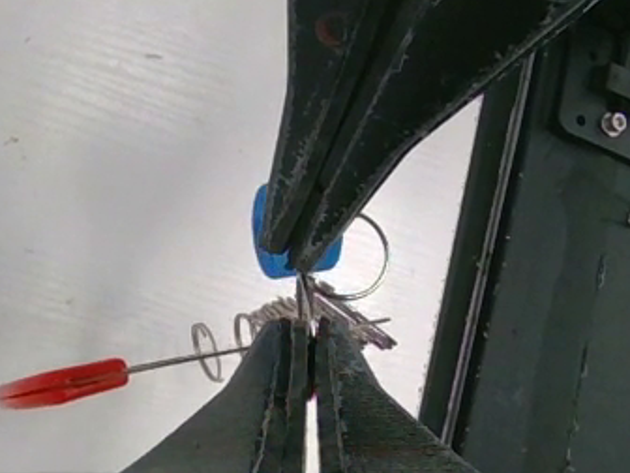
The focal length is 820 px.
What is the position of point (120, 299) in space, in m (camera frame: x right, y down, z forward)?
(-0.084, 0.027, 0.354)

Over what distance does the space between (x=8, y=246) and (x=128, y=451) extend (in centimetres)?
10.0

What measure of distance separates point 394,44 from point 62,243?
0.274 m

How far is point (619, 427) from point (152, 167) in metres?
0.283

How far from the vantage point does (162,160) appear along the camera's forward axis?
0.368 meters

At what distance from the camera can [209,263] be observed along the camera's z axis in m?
0.370

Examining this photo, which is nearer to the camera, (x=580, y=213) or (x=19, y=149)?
(x=19, y=149)

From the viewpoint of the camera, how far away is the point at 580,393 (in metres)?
0.433

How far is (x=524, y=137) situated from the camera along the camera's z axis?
17.48 inches

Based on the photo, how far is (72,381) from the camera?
0.342 meters

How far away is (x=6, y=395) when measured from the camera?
0.333 metres

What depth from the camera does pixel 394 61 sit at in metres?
0.103

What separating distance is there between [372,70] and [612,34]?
400mm

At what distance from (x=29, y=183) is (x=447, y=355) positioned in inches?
8.48

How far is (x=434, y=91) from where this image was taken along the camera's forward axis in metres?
0.104

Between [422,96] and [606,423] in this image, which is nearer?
[422,96]

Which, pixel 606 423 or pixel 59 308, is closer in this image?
pixel 59 308

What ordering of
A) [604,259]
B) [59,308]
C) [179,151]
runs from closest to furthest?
[59,308] < [179,151] < [604,259]

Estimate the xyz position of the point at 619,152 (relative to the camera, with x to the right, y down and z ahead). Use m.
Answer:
(0.171, -0.047, 0.455)

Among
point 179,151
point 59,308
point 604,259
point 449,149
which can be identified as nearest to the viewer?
point 59,308

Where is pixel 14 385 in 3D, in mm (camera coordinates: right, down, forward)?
(-124, 61, 335)

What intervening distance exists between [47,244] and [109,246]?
1.01 inches

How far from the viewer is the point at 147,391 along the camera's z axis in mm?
354
